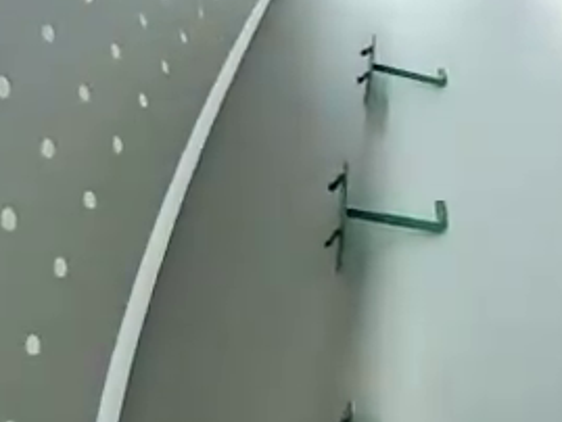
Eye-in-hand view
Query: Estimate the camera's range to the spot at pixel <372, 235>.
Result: 165mm
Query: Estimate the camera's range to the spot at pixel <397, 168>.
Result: 183mm
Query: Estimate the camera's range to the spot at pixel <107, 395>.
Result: 140mm
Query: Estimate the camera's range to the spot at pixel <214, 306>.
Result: 161mm
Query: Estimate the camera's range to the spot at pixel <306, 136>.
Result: 207mm
